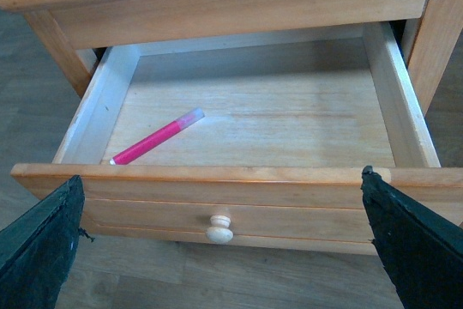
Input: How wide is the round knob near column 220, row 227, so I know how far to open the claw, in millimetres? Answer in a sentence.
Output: Edge to edge, the round knob near column 220, row 227 spans 20 mm.
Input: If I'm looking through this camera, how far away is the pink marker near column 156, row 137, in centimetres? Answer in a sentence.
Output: The pink marker near column 156, row 137 sits 42.1 cm from the camera.
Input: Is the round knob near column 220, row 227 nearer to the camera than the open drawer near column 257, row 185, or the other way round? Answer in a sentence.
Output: When the open drawer near column 257, row 185 and the round knob near column 220, row 227 are compared by distance to the camera, the closer is the open drawer.
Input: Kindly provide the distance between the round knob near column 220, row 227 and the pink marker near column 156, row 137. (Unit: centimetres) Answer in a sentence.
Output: The distance separating the round knob near column 220, row 227 and the pink marker near column 156, row 137 is roughly 16.1 cm.
